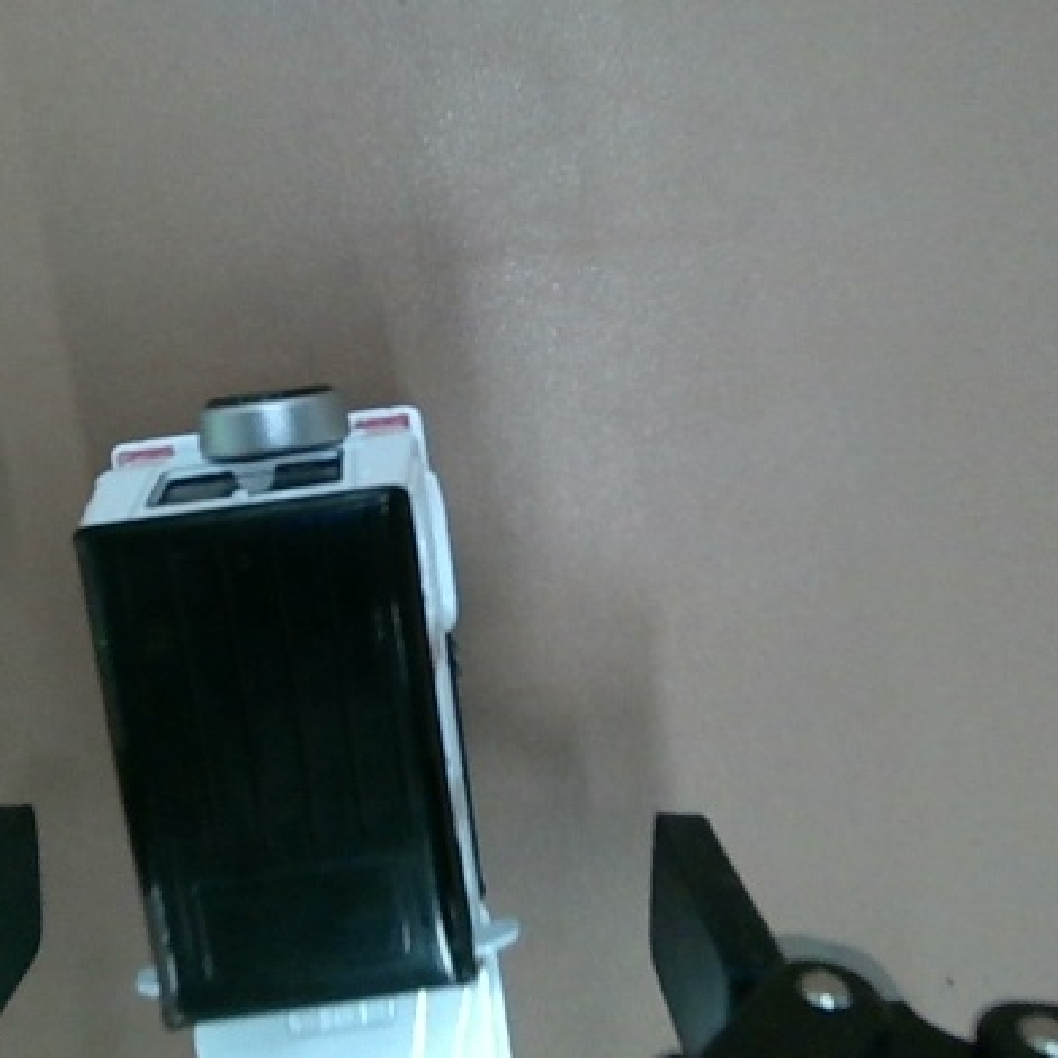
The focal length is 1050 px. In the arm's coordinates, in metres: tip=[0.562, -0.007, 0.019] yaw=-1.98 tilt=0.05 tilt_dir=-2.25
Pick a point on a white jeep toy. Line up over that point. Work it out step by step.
White jeep toy: at (268, 724)
Where the gripper would land: (356, 840)
Offset right in the image ≈ -0.010 m
Offset up in the image ≈ 0.033 m
Image right, in the arm's axes = (cos(yaw), sin(yaw)) = (cos(-1.98), sin(-1.98)) = (-0.398, -0.917)
Image up, in the arm's axes = (-sin(yaw), cos(yaw)) = (0.917, -0.398)
Move = offset right · image right + offset up · image up = -0.010 · (-0.398, -0.917) + 0.033 · (0.917, -0.398) = (0.034, -0.004) m
Goal = tip + move = (0.562, -0.007) + (0.034, -0.004) = (0.596, -0.011) m
Distance to move = √(0.034² + (-0.004)²) = 0.034 m
Lined up before the move (within 0.02 m)? 0.034 ≥ 0.02, so no
